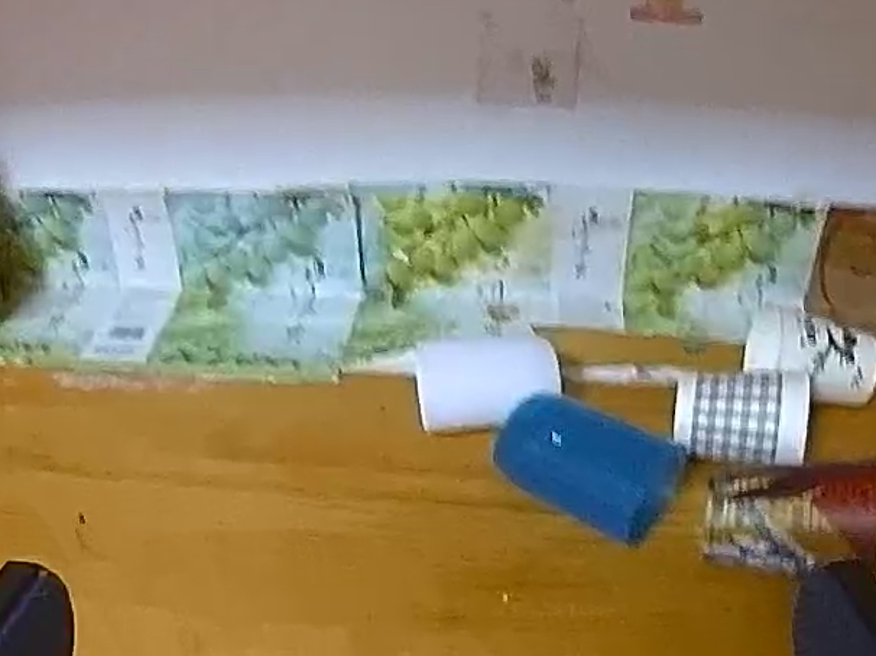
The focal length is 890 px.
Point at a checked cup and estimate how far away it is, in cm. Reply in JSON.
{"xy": [742, 418], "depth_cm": 52.2}
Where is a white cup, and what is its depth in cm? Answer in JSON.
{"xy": [482, 382], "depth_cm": 57.3}
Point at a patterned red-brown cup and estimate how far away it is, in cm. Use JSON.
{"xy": [814, 509], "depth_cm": 43.9}
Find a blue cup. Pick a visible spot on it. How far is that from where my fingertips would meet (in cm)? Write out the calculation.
Where the fingertips would meet: at (420, 548), depth: about 13.1 cm
Blue cup: at (590, 468), depth: about 50.0 cm
Forward = object depth - fingertip depth = 50.0 - 13.1 = 36.9 cm
Right of the fingertips: about 9.7 cm
Down from the fingertips: about 5.3 cm
Straight-line distance = sqrt(forward^2 + right^2 + down^2) = sqrt(36.9^2 + 9.7^2 + 5.3^2) = 38.5 cm
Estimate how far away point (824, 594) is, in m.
0.10
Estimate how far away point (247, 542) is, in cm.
52.0
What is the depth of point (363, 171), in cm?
66.2
